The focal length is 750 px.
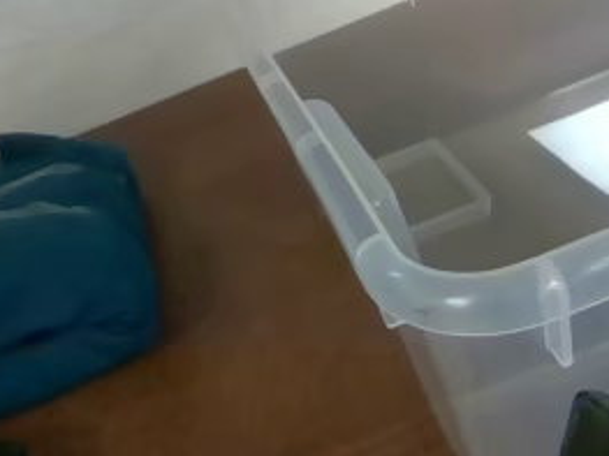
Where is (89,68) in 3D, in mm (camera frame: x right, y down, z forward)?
(-177, -131, 595)

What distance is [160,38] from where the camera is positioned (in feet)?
1.964

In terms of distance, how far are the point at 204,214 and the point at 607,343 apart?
319 mm

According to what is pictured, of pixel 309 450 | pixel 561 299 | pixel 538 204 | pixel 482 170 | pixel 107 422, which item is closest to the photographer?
pixel 561 299

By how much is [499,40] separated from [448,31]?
3.2 centimetres

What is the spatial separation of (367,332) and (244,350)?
0.059 metres

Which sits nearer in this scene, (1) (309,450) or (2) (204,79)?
(1) (309,450)

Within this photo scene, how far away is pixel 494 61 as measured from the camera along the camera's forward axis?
42.9cm

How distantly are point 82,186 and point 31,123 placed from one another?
8.82 inches

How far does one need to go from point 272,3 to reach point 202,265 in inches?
5.89

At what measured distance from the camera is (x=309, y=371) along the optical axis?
13.39 inches

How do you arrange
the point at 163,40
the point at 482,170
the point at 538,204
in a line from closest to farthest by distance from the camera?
1. the point at 538,204
2. the point at 482,170
3. the point at 163,40

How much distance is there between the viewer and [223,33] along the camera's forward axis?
2.004ft

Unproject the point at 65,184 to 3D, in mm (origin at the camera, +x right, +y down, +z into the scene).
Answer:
(-136, -25, 416)

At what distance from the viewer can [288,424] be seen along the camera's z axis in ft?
1.048

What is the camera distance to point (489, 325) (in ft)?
0.518

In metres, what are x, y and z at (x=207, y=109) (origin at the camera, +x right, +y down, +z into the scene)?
(-0.078, -0.093, 0.585)

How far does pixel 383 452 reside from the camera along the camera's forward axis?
0.297 meters

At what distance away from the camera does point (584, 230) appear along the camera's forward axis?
1.173 ft

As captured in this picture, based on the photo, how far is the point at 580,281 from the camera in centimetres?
15.4

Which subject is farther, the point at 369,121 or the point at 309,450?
the point at 369,121

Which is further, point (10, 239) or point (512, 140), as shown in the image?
point (512, 140)

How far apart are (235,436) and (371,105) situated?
7.73 inches
